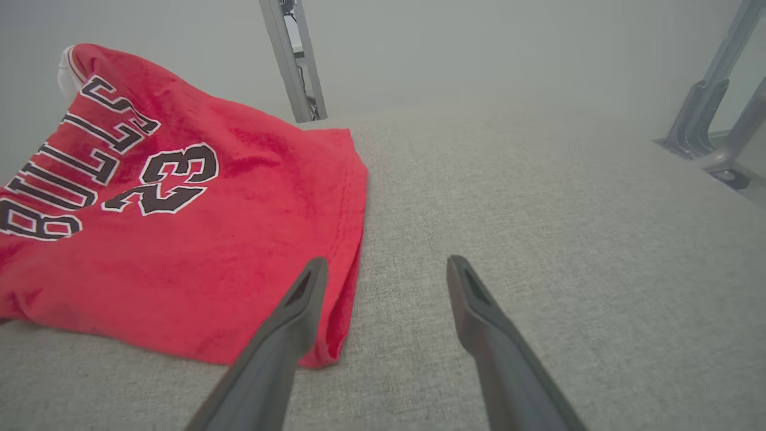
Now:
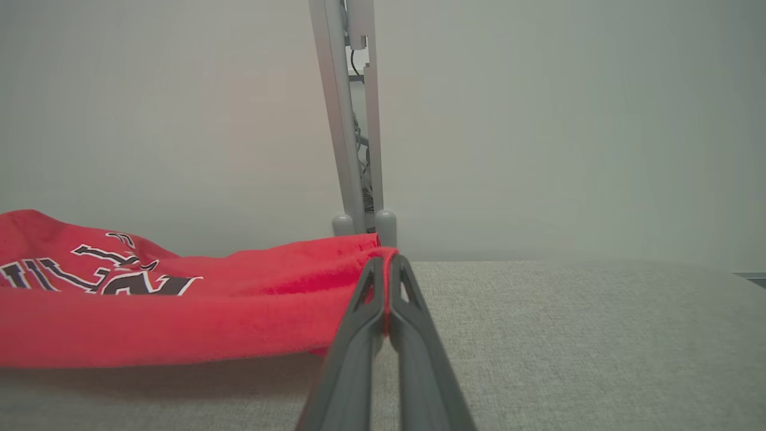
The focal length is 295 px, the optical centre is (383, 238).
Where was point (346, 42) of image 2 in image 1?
out of view
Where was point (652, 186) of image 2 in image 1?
[497, 82]
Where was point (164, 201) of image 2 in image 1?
hidden
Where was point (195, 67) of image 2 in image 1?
[147, 26]
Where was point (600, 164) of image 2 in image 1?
[458, 70]
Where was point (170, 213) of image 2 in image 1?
hidden
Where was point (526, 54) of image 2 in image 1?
out of view
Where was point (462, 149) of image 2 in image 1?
[360, 70]
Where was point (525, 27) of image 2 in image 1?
out of view
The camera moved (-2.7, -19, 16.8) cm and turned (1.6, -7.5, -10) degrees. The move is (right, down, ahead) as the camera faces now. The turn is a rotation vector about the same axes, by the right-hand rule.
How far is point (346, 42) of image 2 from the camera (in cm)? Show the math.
Match in image 1: out of view, so can't triangulate
Depth by eye ~ 36.2 cm
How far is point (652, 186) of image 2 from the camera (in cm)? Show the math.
Match in image 1: (497, 82)
Lens distortion: too large to triangulate
Depth by eye ~ 44.0 cm
